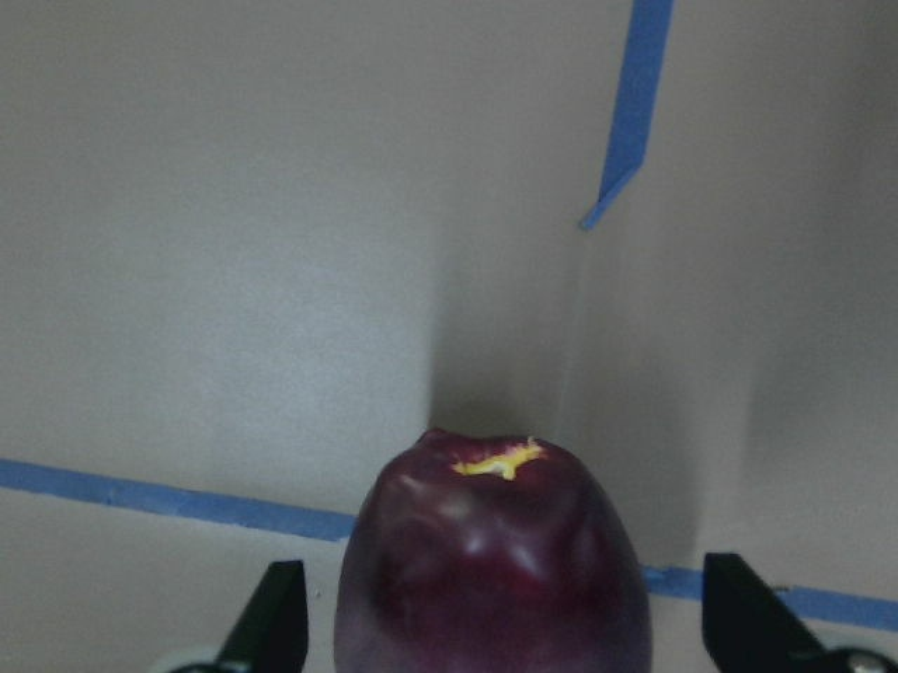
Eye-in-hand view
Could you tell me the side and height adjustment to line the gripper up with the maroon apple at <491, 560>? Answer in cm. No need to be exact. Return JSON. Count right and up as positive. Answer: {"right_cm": 0, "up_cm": 1}
